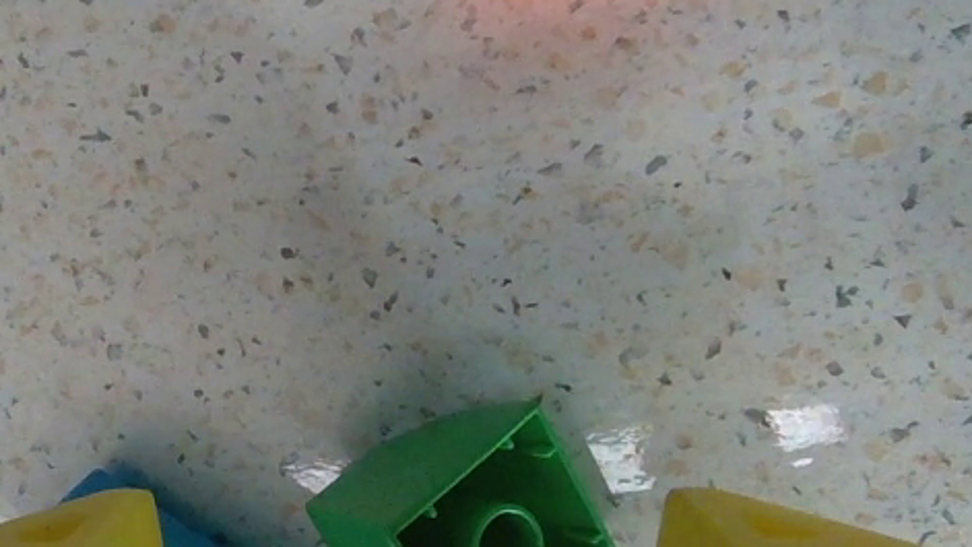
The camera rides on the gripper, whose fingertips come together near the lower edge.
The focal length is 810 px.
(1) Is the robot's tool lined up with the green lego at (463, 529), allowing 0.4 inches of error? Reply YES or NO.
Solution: NO
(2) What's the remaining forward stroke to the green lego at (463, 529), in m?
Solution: 0.018 meters
